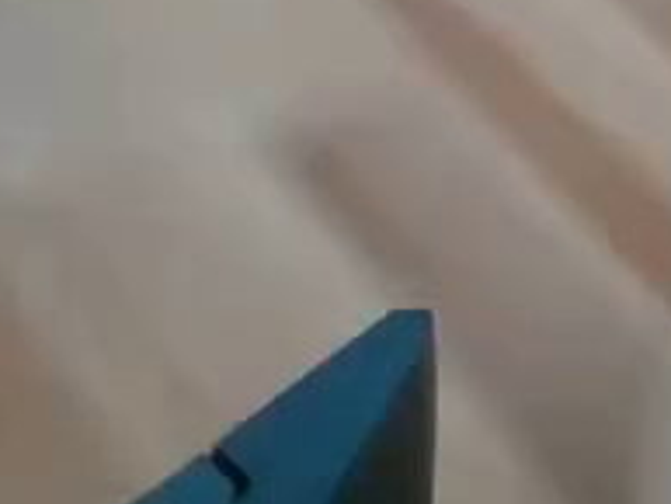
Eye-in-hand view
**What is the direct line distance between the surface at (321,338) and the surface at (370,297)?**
1.3cm

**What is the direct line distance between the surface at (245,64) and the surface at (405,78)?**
3.6cm

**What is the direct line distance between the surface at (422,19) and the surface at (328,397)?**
18.5cm

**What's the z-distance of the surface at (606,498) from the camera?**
21.2cm

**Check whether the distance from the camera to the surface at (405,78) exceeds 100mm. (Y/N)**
Y

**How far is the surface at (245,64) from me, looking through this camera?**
25.8cm

